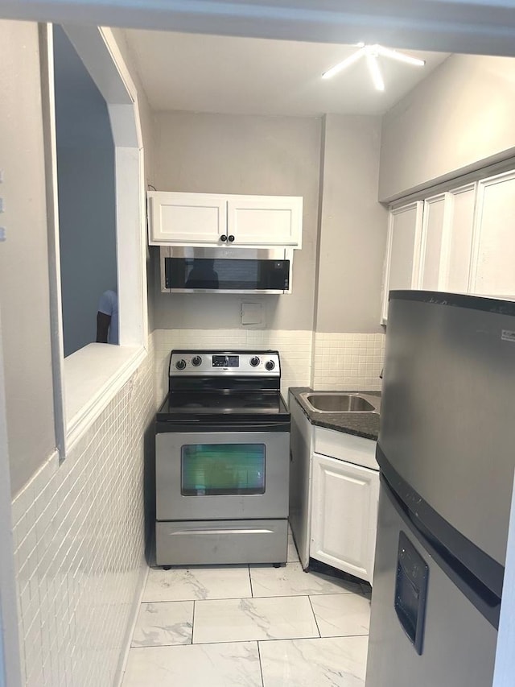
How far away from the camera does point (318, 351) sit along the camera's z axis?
289 cm

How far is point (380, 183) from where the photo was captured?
8.98ft

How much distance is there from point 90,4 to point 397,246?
236 cm

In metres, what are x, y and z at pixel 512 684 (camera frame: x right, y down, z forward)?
(0.34, 0.46, 0.62)

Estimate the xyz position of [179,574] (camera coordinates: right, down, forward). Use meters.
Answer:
(-0.42, 1.23, 2.45)

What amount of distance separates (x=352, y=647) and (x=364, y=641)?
7cm

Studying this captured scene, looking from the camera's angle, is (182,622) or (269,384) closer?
(182,622)

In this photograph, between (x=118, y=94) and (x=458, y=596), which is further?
(x=118, y=94)

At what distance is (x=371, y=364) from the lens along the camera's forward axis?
2.91 meters

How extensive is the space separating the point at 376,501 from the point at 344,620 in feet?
1.85

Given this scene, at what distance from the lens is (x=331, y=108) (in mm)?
2631

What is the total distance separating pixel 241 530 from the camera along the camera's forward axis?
247cm

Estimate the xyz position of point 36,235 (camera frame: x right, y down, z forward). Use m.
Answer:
(-0.45, -0.22, 0.93)

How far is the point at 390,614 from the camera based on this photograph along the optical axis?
3.99 feet

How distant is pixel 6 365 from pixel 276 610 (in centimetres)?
195

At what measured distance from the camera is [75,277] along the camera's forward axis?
11.0 feet

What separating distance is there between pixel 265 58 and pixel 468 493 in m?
1.99

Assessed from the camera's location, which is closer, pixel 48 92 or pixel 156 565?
pixel 48 92

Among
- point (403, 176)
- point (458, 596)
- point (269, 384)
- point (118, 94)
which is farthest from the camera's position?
point (269, 384)

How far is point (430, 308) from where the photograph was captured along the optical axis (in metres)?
1.01

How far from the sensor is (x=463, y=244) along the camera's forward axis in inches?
75.0

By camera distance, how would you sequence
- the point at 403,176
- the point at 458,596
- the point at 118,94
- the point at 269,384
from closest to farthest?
the point at 458,596, the point at 118,94, the point at 403,176, the point at 269,384

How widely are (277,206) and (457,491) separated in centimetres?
192
